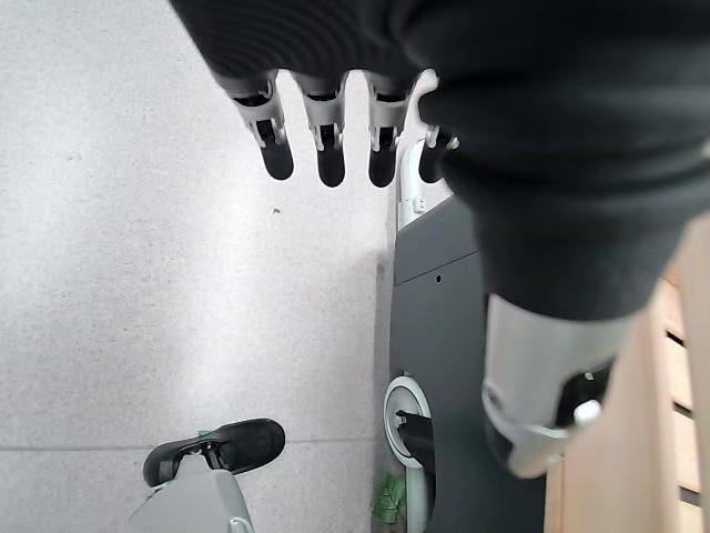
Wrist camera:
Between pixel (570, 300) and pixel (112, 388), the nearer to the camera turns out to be pixel (570, 300).
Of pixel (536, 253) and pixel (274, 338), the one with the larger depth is pixel (274, 338).
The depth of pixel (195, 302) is 24.9 inches.
